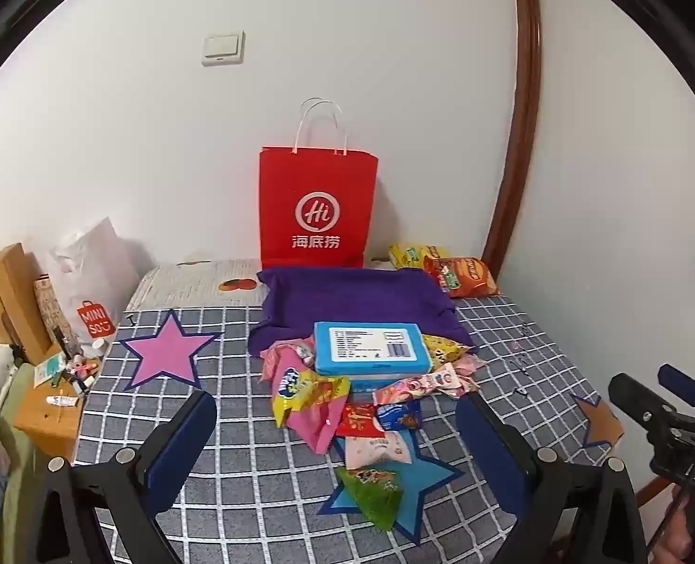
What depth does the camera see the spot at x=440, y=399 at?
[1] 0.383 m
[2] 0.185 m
1

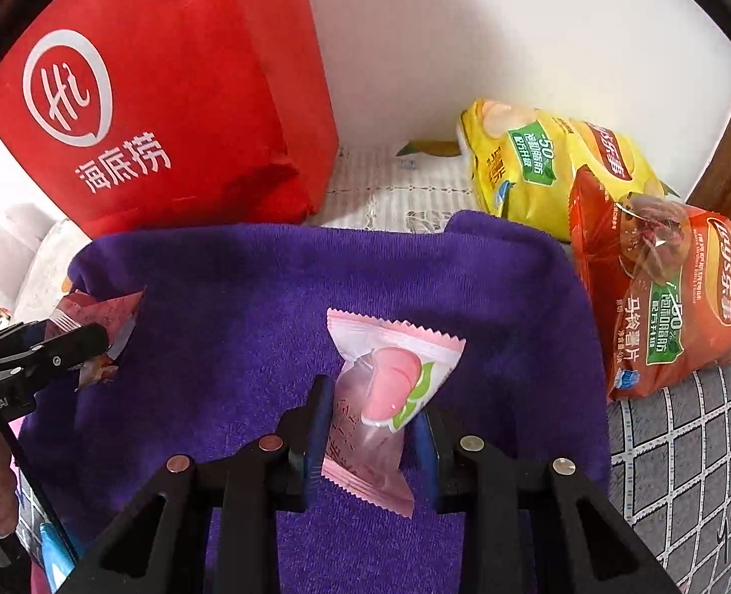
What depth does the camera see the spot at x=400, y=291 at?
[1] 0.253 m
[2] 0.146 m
2

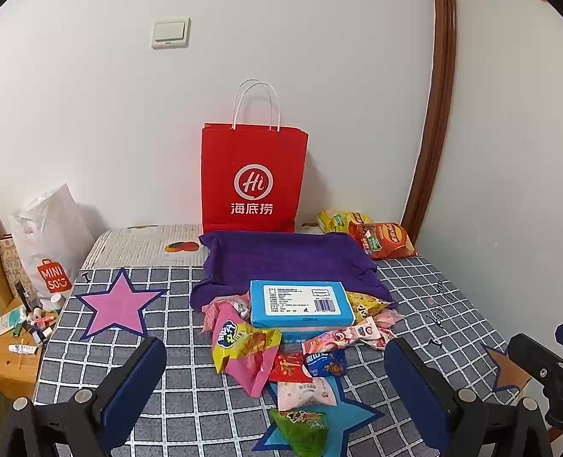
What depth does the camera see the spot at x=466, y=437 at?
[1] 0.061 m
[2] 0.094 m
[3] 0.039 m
3

